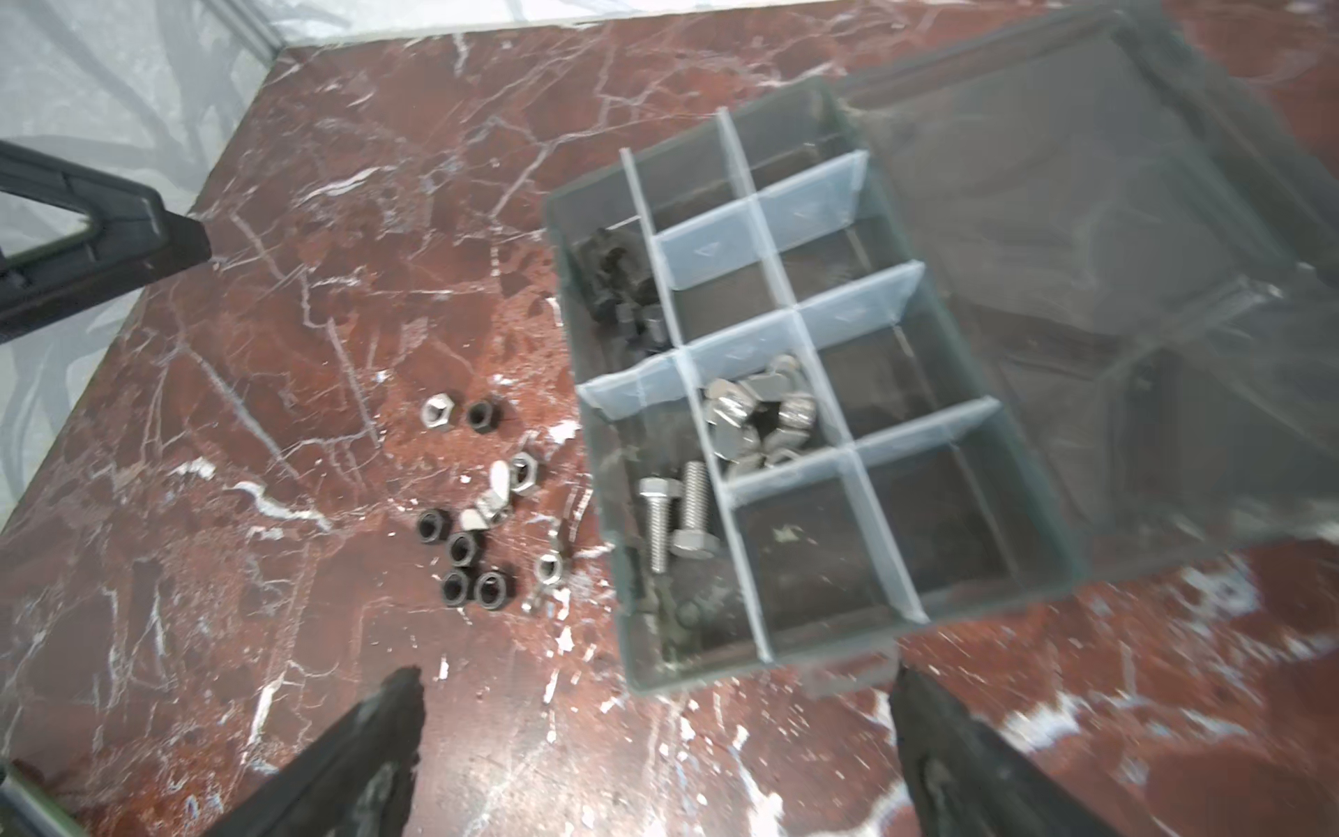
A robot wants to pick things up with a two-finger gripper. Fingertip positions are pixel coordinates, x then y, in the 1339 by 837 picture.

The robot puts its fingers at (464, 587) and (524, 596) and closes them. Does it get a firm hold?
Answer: No

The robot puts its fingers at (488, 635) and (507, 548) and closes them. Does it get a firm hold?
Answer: Yes

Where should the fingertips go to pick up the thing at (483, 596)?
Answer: [[495, 630], [503, 555]]

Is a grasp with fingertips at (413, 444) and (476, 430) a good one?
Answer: No

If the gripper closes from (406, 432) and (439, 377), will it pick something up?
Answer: No

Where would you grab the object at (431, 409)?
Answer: [[429, 444], [460, 387]]

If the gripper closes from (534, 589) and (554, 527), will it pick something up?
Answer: No

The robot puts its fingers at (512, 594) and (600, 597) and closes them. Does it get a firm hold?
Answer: No

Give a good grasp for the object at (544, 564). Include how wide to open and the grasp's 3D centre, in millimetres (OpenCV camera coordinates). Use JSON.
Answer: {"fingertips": [[532, 556], [587, 570]], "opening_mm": 38, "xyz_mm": [-57, 82, 293]}

